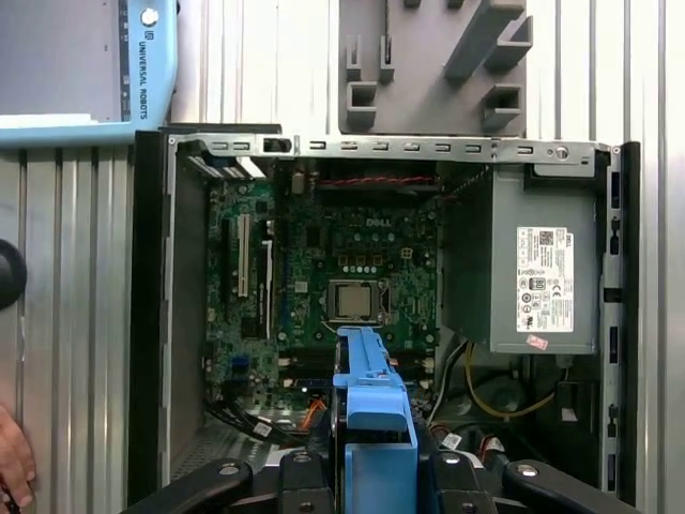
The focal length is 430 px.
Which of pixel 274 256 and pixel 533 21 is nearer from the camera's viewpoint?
pixel 274 256

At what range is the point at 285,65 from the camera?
467 millimetres

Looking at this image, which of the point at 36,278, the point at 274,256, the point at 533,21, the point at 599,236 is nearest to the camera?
the point at 599,236

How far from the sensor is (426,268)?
45.4 centimetres

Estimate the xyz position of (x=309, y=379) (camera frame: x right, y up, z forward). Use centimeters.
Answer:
(-3.2, -12.0, 43.7)

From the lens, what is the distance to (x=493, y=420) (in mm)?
444

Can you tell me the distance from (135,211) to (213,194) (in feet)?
0.521

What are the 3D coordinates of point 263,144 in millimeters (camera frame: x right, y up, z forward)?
(-54, 83, 297)

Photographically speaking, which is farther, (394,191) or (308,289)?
(308,289)

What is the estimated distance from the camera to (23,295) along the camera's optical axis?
0.467 m

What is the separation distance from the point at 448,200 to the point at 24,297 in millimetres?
477

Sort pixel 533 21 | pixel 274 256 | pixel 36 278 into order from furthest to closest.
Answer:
pixel 36 278
pixel 533 21
pixel 274 256

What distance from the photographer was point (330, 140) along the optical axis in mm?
297

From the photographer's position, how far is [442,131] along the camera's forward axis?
464mm

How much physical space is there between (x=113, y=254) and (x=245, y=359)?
188mm

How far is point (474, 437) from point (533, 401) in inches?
3.28

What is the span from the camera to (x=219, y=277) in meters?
0.449

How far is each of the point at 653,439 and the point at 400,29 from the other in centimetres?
53.4

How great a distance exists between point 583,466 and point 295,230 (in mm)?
332

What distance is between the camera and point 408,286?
1.486ft

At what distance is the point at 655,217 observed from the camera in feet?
1.543

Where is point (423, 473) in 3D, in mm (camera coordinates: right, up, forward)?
(24, -63, 125)
